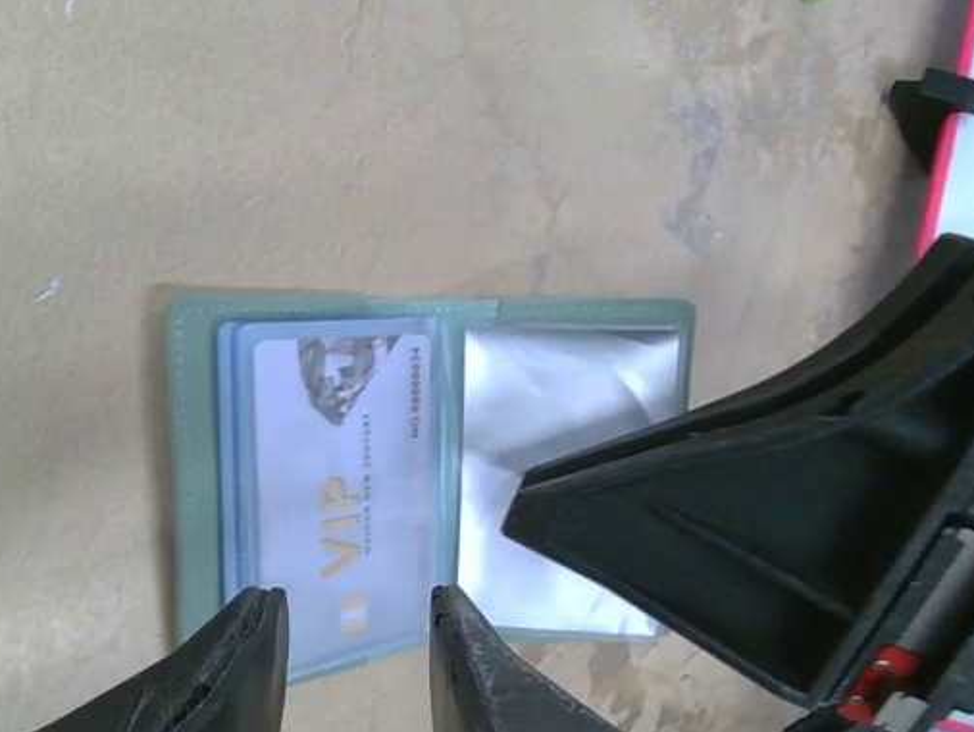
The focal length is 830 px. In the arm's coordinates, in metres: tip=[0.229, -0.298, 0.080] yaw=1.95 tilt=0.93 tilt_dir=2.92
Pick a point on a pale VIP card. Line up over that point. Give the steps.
Pale VIP card: pixel (343, 440)
Spot straight below the gripper: (191, 540)
Error right in the picture ~ 0.043 m
Error up in the picture ~ 0.023 m
Picture right, in the arm's axes = (cos(yaw), sin(yaw)) = (cos(1.95), sin(1.95)) = (-0.370, 0.929)
Picture up, in the arm's axes = (-sin(yaw), cos(yaw)) = (-0.929, -0.370)
Move = error right * picture right + error up * picture up = 0.043 * (-0.370, 0.929) + 0.023 * (-0.929, -0.370) = (-0.037, 0.031) m
Target = tip + move = (0.229, -0.298) + (-0.037, 0.031) = (0.192, -0.267) m
Length of the move = sqrt((-0.037)**2 + 0.031**2) = 0.048 m
Lined up already (within 0.02 m)? 0.048 >= 0.02, so no
